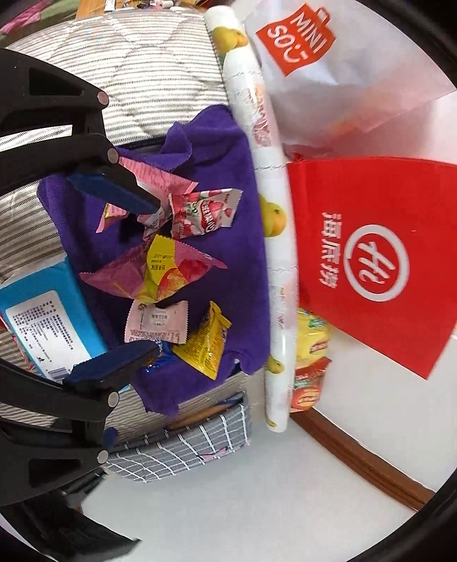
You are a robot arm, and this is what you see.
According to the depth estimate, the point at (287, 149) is 26.1 centimetres from the camera.
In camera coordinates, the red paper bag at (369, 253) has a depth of 18.6 centimetres.
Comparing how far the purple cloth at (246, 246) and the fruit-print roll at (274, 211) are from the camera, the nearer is the fruit-print roll.
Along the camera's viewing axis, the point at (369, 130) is 17.0 centimetres out.
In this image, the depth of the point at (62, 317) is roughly 15.3 centimetres.
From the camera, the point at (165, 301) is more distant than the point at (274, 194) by 3.6 centimetres.
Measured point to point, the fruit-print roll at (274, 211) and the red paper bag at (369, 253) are 11.8 centimetres apart.
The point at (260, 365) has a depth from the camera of 32.6 centimetres.
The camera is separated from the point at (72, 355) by 16.5 centimetres.
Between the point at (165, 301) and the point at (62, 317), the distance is 12.8 centimetres.
